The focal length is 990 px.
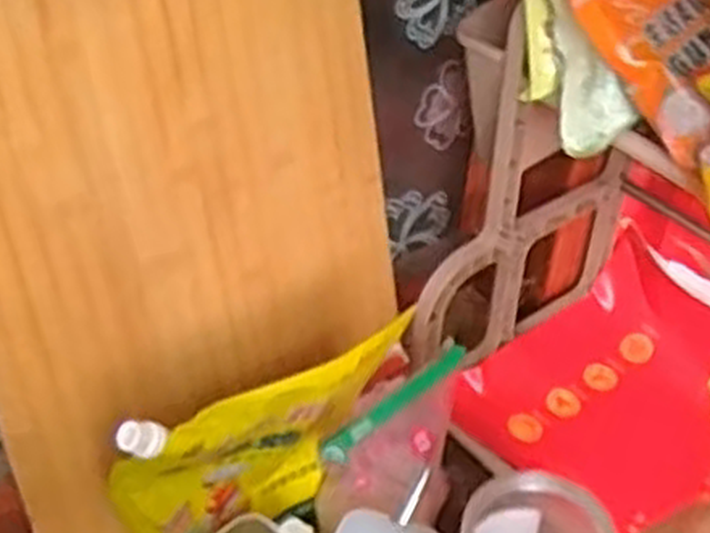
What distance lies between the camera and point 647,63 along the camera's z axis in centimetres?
60.0

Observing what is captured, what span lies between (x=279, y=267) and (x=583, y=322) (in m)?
0.34

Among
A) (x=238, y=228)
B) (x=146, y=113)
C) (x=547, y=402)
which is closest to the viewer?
(x=146, y=113)

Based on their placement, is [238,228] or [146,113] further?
[238,228]

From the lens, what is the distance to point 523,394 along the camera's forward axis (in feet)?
2.86

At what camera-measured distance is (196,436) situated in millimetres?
568

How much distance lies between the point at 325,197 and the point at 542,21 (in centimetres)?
20.1

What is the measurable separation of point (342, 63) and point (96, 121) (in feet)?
0.60

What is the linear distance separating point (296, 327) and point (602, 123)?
277 mm

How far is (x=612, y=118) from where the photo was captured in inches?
25.49

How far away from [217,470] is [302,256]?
16.6 cm

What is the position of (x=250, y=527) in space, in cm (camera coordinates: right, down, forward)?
(-7.0, 17.5, 67.4)

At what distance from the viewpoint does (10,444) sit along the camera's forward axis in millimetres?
671

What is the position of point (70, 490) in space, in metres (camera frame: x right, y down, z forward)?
(-0.198, 0.155, 0.702)

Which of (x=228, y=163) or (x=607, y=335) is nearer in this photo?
(x=228, y=163)

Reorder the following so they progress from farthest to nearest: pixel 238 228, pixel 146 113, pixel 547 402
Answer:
1. pixel 547 402
2. pixel 238 228
3. pixel 146 113

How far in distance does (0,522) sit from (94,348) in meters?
0.22

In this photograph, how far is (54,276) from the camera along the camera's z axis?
630 mm

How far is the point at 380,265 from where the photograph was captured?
78.1 centimetres

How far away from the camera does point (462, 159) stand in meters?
0.94

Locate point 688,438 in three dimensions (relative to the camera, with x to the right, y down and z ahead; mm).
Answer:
(290, 150, 851)

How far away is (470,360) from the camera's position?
34.70 inches

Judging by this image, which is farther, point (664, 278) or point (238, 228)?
point (664, 278)
